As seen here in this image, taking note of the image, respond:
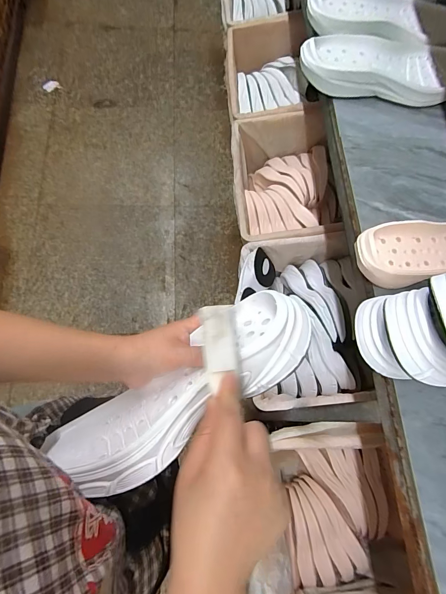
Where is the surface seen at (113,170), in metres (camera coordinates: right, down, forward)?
(-0.539, -0.625, 1.635)

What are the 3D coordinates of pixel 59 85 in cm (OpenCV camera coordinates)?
(-87.3, -113.0, 178.4)

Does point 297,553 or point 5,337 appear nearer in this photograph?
point 5,337

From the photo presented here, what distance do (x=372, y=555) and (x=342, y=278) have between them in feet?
2.864

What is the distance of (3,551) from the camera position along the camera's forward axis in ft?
0.530

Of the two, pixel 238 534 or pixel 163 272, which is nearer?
pixel 238 534

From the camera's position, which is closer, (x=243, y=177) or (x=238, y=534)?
(x=238, y=534)

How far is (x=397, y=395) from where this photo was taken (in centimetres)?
38.5

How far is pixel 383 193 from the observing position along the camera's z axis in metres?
0.492

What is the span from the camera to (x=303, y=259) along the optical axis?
1.012 metres

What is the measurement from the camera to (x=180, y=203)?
5.154 ft

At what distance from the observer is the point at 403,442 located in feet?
1.233

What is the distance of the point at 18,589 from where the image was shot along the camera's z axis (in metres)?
0.159

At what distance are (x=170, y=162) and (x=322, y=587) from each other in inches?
68.98

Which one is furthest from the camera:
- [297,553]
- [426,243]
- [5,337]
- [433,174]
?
[297,553]

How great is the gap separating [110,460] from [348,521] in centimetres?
98.1

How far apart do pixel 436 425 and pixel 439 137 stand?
1.475 feet

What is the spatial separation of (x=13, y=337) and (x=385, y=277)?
0.421m

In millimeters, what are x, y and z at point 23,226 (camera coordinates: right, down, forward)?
(-879, -310, 1459)

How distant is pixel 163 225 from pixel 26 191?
2.123 feet

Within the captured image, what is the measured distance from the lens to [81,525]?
0.217 meters

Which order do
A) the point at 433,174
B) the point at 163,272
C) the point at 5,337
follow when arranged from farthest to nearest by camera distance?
1. the point at 163,272
2. the point at 433,174
3. the point at 5,337

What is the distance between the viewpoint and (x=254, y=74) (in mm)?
1263
